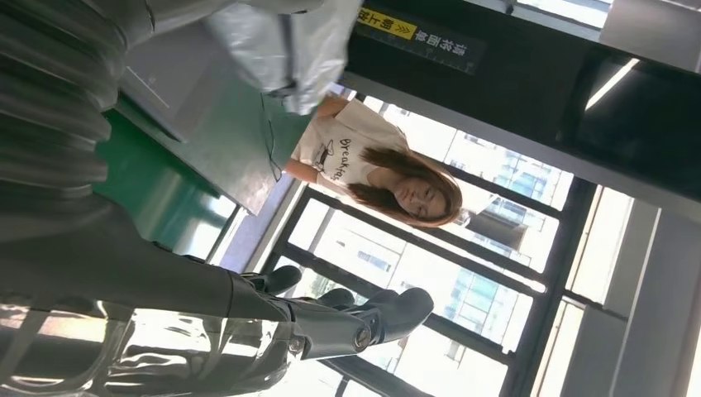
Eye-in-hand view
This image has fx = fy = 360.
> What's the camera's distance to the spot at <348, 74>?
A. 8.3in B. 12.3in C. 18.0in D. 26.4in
C
